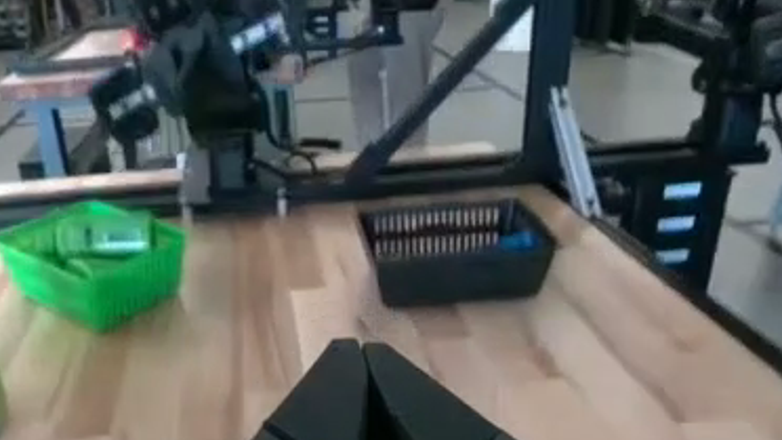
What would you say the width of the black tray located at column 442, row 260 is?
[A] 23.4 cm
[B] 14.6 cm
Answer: B
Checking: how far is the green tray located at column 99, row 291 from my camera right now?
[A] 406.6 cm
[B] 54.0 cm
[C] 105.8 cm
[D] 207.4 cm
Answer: B
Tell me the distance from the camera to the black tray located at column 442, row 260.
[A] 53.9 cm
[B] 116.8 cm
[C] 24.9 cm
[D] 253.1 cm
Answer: A
